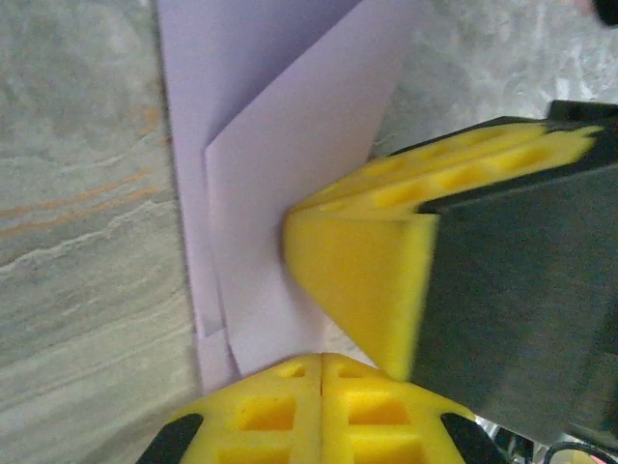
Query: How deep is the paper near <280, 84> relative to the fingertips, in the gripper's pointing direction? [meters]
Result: 0.023
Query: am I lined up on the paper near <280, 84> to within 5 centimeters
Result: no
